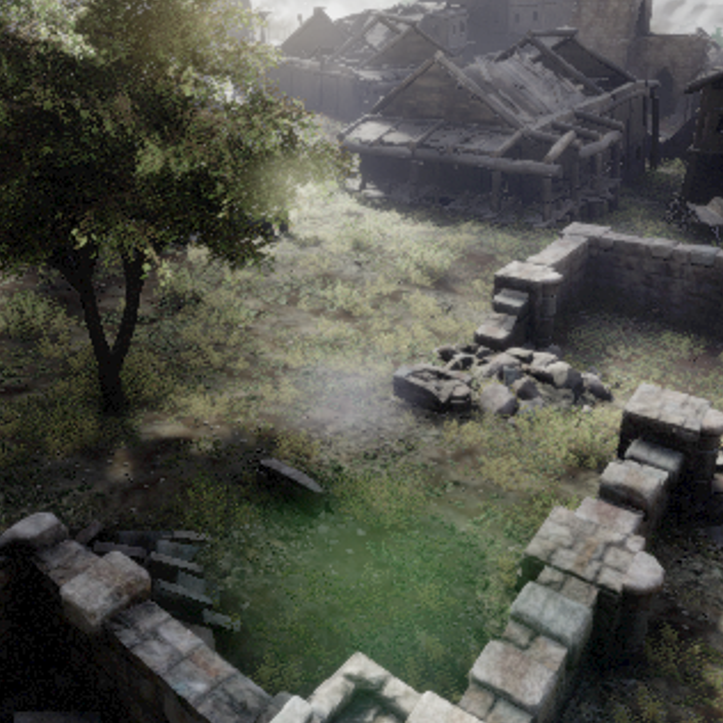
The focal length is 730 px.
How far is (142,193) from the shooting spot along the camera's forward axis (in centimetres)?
1140

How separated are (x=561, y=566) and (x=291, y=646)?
12.6 feet

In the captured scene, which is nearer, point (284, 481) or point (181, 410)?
point (284, 481)

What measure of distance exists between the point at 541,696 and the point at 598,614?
2.09m

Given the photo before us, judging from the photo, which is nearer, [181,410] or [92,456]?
[92,456]

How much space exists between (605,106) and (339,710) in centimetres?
3778

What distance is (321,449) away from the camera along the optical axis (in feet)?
48.7

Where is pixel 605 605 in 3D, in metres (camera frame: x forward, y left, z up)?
(10.21, -3.14, -3.10)

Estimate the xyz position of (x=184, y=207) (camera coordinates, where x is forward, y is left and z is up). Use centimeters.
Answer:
(1379, 347, 303)

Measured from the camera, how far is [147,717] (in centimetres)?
782

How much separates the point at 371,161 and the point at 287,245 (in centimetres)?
1491

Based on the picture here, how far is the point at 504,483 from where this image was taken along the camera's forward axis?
1462cm

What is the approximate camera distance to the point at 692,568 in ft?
42.5

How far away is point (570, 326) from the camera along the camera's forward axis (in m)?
22.2

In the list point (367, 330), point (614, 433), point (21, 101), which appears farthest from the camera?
point (367, 330)

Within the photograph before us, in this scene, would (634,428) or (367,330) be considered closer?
(634,428)

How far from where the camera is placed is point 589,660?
35.2ft

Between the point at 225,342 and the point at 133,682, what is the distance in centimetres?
1230

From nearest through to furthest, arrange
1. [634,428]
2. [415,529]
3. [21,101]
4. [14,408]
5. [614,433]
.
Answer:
[21,101] < [415,529] < [634,428] < [14,408] < [614,433]

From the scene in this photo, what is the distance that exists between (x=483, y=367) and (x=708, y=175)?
91.7ft

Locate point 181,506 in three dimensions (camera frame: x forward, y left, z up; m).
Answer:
(12.88, 3.14, -2.44)

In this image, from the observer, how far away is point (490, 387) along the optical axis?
687 inches

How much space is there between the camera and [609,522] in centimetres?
1122
